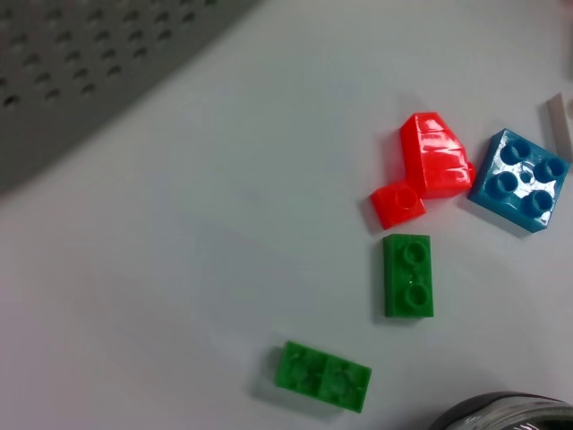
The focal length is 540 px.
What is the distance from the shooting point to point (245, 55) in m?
0.224

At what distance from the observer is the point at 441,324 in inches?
8.33

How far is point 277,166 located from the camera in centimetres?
21.6

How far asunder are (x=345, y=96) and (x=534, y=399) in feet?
0.448

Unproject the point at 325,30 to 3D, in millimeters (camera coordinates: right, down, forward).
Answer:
(19, -80, 232)

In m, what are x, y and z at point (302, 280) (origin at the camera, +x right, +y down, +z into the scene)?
(0.008, 0.024, 0.207)

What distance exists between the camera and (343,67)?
229 millimetres

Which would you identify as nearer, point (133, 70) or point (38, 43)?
point (38, 43)

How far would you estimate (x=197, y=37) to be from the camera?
0.199m

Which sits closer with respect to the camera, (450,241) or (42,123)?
(42,123)

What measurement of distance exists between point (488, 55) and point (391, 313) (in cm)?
12.4

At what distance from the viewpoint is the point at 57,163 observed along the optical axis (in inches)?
7.92

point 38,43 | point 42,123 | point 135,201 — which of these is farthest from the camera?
point 135,201

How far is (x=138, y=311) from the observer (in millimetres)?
197

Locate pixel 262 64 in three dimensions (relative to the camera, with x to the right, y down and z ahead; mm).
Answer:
(-7, -63, 225)

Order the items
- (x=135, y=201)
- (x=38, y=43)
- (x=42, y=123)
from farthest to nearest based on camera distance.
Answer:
1. (x=135, y=201)
2. (x=42, y=123)
3. (x=38, y=43)

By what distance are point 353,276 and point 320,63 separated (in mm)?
90

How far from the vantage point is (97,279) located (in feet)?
0.647

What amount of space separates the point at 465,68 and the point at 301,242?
10.7 centimetres

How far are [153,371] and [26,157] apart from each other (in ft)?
0.276

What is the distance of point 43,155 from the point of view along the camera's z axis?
7.31 inches

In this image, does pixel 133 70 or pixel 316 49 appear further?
pixel 316 49

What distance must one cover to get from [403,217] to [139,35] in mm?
114
